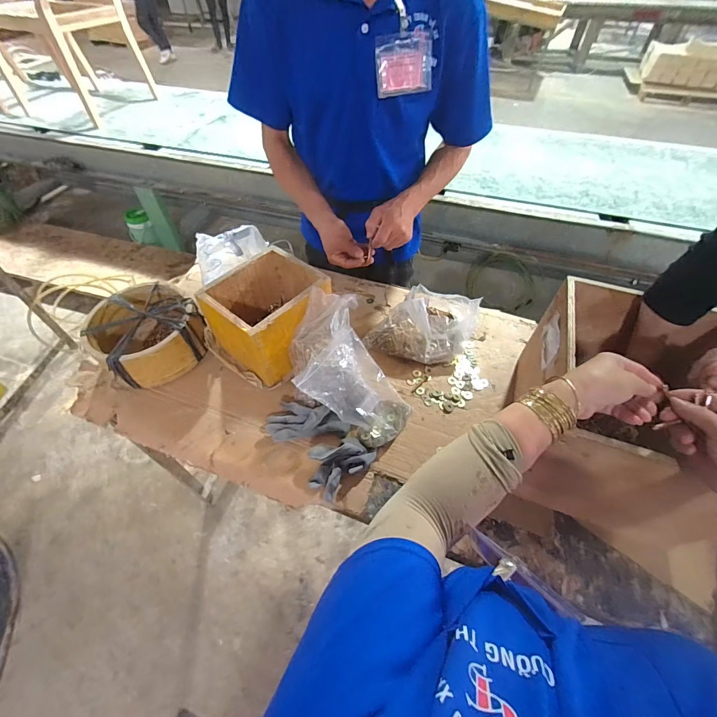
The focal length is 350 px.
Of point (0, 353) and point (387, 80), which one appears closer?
point (387, 80)

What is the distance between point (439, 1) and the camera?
601mm

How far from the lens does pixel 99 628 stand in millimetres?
1236

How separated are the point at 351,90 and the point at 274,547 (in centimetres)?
142.5

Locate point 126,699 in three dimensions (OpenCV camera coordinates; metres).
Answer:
(-0.729, 1.072, 1.098)

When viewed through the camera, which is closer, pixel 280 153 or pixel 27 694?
pixel 280 153

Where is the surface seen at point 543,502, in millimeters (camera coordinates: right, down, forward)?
(320, 250, 606)

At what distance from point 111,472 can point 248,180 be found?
4.968ft

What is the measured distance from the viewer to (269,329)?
0.66 meters

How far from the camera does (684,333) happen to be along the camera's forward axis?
644 millimetres

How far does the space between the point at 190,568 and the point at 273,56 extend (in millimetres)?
1565

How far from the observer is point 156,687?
1127 mm

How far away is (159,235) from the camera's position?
89.89 inches

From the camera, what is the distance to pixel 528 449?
1.179ft

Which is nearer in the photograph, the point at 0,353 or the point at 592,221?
the point at 592,221

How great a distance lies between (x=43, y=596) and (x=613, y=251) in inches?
103.48

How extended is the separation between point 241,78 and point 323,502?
87.4 centimetres

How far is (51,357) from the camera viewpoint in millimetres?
1782

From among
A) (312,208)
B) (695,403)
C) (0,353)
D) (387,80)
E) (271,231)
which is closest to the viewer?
(695,403)

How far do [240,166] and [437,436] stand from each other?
5.513 feet

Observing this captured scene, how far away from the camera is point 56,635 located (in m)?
1.22

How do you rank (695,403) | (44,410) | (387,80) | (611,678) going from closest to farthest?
(611,678) → (695,403) → (387,80) → (44,410)

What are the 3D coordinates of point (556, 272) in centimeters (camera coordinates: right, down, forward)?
(110.1, -48.0, 194.6)
